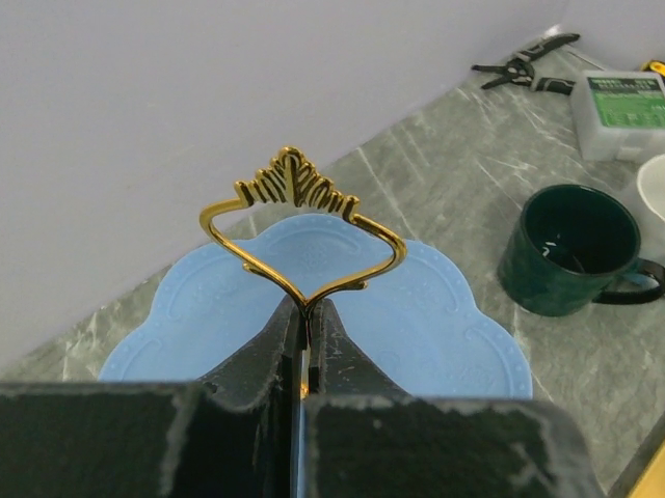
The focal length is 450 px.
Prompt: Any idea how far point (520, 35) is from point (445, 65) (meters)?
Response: 0.148

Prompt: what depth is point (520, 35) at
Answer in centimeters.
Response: 60.1

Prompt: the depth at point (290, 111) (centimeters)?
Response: 43.0

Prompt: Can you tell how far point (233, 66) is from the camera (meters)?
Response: 0.363

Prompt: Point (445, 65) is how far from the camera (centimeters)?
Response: 53.9

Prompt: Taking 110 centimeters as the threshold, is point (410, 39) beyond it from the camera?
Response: nope

